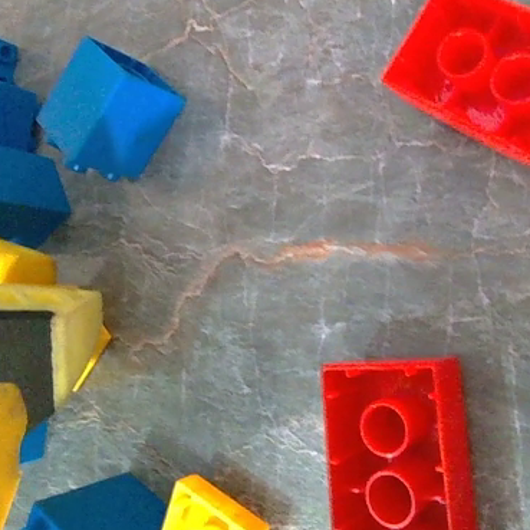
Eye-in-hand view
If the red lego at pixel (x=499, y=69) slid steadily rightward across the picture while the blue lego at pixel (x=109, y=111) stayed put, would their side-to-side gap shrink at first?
No.

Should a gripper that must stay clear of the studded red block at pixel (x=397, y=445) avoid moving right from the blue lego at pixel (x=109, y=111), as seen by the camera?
Yes.

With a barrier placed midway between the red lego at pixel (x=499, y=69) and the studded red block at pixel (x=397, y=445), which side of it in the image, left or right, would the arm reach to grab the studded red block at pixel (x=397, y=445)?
Left.

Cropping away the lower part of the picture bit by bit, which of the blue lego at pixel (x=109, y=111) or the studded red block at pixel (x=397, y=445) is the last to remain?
The blue lego.

